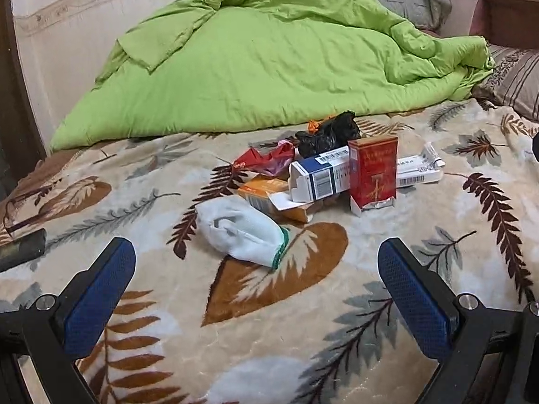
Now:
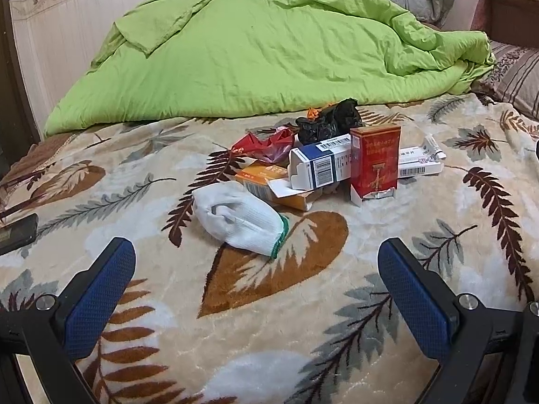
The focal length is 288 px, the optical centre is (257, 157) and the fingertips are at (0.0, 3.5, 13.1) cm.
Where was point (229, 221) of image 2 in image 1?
[231, 234]
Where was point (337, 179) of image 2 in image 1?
[336, 191]
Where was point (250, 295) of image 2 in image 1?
[252, 304]
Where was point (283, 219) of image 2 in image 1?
[283, 230]
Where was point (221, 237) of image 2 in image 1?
[224, 249]
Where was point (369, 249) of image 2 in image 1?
[368, 258]
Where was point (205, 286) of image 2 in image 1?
[208, 296]
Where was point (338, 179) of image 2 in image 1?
[337, 190]
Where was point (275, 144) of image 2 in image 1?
[275, 158]
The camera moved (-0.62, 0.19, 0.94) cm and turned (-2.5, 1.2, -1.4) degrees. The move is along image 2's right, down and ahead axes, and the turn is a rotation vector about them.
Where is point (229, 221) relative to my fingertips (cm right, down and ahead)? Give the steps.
In image 1: (231, 234)
Lens distortion: small
Without the rotation = (231, 234) rotated by (2.5, -1.2, 1.4) degrees = (224, 220)
Disparity in x = 224 − 229 = -5 px, too small to triangulate
Depth by eye ≈ 25.7 cm
Right of the camera ≈ -2.6 cm
Down from the camera ≈ 5.9 cm
From the fingertips = (right, down, depth) − fingertips = (-2.6, 5.9, 25.7) − (0.0, 3.5, 13.1) = (-2.6, 2.4, 12.6) cm
Between the fingers? no
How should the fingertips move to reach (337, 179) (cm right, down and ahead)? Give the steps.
In image 1: (336, 191)
Lens distortion: small
Without the rotation = (336, 191) rotated by (2.5, -1.2, 1.4) degrees = (329, 180)
Disparity in x = 329 − 337 = -8 px, too small to triangulate
Depth by eye ≈ 31.0 cm
Right of the camera ≈ 8.8 cm
Down from the camera ≈ 2.5 cm
From the fingertips = (right, down, depth) − fingertips = (8.8, 2.5, 31.0) − (0.0, 3.5, 13.1) = (8.8, -1.0, 17.9) cm
Between the fingers? no
